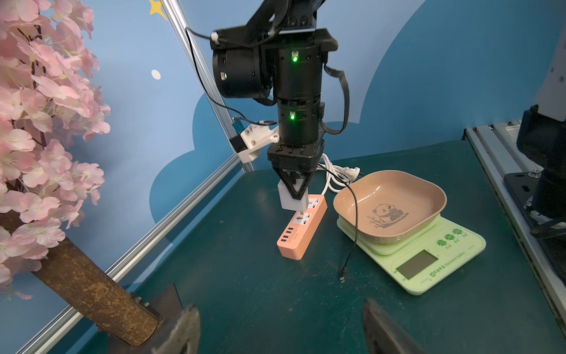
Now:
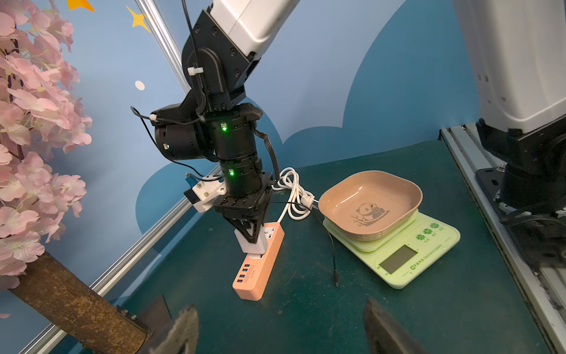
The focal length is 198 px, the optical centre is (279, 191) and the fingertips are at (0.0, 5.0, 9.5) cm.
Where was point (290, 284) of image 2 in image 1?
[302, 282]
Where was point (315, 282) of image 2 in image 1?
[327, 282]
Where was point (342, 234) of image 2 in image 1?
[357, 234]
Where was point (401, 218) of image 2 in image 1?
[423, 222]
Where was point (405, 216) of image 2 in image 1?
[427, 220]
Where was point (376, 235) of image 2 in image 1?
[395, 238]
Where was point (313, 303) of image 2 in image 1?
[325, 303]
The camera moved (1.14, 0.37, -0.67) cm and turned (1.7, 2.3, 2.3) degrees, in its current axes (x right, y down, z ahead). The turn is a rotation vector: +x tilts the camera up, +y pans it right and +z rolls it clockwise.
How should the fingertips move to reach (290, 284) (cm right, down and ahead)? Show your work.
Match in image 1: (302, 282)
Lens distortion: small
With the camera's turn undone = (302, 282) rotated by (-1.7, -2.3, -2.3) degrees = (298, 288)
Shift in x = 298 - 290 = 8 px, too small to triangulate
Depth ≈ 33.9 cm
Right of the camera ≈ 2.0 cm
Down from the camera ≈ 14.8 cm
Offset = (right, down, depth) - fingertips = (2.0, 14.8, 33.9) - (0.0, 5.0, 9.5) = (2.0, 9.8, 24.4) cm
Between the fingers? no
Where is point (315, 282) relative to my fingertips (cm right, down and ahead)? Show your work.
Match in image 1: (327, 282)
Lens distortion: small
With the camera's turn undone = (327, 282) rotated by (-1.7, -2.3, -2.3) degrees = (323, 286)
Shift in x = 323 - 315 = 8 px, too small to triangulate
Depth ≈ 32.6 cm
Right of the camera ≈ 6.0 cm
Down from the camera ≈ 13.8 cm
Offset = (right, down, depth) - fingertips = (6.0, 13.8, 32.6) - (0.0, 5.0, 9.5) = (6.0, 8.8, 23.1) cm
Between the fingers? no
